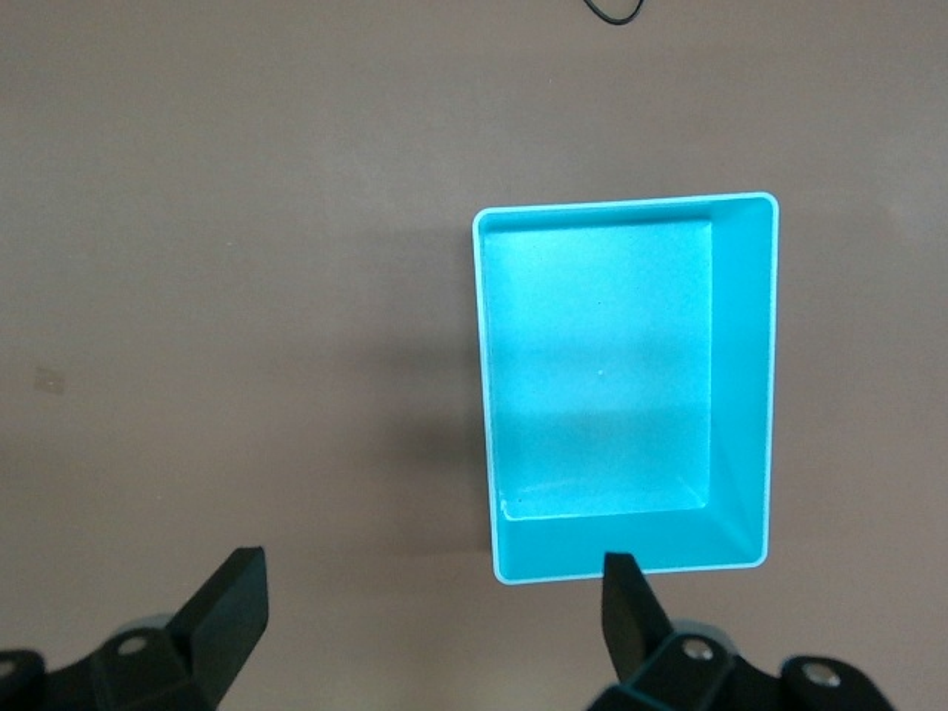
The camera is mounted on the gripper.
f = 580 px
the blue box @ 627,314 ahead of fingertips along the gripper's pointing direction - 401 millimetres
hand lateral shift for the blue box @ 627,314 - right: 160 millimetres
